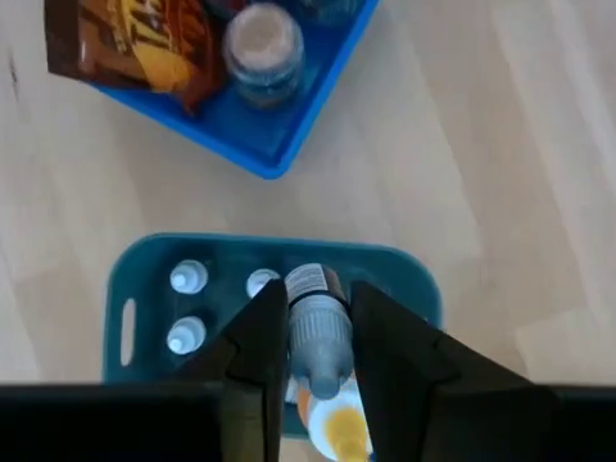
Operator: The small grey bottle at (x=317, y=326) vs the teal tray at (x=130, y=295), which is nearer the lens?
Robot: The small grey bottle.
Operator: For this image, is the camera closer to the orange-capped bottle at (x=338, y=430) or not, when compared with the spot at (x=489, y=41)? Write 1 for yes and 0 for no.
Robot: 1
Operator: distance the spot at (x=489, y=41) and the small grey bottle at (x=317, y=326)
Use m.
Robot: 0.235 m.
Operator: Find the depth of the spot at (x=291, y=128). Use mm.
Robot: 234 mm.
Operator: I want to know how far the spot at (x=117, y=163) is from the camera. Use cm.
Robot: 25.0 cm.
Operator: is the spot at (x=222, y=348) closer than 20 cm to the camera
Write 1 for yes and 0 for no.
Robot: 1
